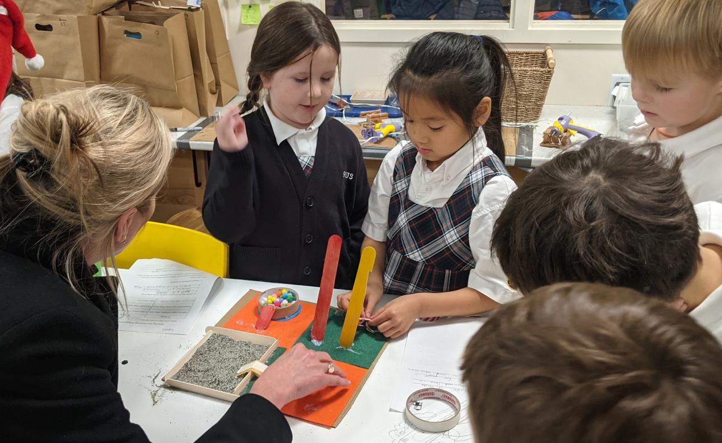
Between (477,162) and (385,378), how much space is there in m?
0.50

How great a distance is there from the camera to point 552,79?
8.50 feet

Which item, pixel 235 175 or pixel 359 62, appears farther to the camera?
pixel 359 62

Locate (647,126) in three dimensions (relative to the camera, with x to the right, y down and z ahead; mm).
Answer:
(694, -230, 1374)

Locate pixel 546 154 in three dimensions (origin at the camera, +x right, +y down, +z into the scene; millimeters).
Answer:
(655, -236, 2004)

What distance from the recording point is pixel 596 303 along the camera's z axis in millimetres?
406

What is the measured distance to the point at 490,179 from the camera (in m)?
1.20

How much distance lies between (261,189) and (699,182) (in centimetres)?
97

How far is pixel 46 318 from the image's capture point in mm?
691

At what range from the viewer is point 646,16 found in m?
1.08

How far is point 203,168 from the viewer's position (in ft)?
7.76

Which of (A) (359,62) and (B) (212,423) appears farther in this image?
(A) (359,62)

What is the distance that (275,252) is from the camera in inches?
57.6

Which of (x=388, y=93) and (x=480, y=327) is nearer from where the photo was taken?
(x=480, y=327)

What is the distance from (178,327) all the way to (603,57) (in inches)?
85.6

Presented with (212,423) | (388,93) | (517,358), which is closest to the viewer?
(517,358)

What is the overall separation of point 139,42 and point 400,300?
67.7 inches

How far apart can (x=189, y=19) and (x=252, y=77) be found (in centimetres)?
113

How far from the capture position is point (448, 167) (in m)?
1.22

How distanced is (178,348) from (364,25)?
2.04 metres

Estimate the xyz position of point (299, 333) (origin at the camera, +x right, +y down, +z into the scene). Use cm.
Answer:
(-12, 23, 114)

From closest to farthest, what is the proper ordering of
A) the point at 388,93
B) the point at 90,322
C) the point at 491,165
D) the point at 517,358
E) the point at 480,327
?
1. the point at 517,358
2. the point at 480,327
3. the point at 90,322
4. the point at 491,165
5. the point at 388,93

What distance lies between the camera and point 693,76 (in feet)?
3.47
